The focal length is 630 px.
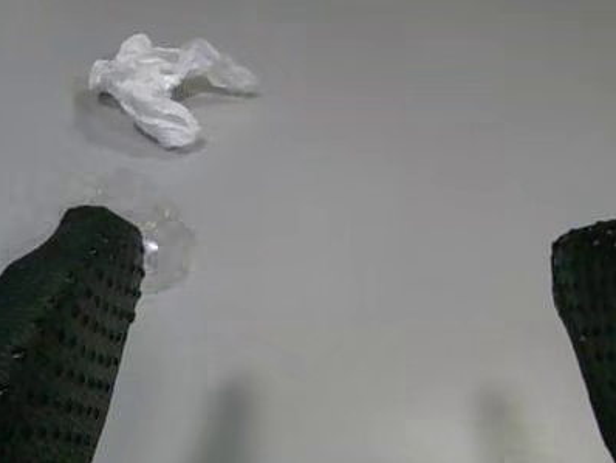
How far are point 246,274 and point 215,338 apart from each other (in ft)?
0.10

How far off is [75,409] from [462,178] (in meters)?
0.25

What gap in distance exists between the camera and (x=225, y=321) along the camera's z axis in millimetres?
204

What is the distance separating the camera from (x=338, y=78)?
37.5cm

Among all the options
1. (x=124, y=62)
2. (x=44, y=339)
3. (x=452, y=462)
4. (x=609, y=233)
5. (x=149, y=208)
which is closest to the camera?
(x=44, y=339)

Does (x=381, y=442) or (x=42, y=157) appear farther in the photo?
(x=42, y=157)

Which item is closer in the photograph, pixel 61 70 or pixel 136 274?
pixel 136 274

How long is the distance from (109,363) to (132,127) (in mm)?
226

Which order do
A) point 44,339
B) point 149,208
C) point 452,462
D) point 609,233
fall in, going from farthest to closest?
point 149,208 → point 452,462 → point 609,233 → point 44,339

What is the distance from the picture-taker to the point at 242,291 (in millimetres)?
216

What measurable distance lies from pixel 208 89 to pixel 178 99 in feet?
0.07

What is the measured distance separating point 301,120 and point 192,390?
0.18 metres

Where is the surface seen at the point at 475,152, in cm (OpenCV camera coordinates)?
(8.7, -4.1, 32.0)

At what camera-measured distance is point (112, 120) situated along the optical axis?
11.82 inches

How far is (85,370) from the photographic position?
0.259 feet

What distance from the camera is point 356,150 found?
305 mm

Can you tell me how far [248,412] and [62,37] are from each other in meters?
0.29

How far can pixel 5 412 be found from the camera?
0.200 feet

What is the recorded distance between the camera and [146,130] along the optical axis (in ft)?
0.94

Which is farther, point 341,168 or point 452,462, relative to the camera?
point 341,168

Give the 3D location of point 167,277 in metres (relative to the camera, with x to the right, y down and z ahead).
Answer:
(-0.048, 0.016, 0.216)

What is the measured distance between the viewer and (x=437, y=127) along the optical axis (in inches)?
13.30

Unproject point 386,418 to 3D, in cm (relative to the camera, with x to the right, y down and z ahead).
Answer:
(2.3, 5.3, 18.2)
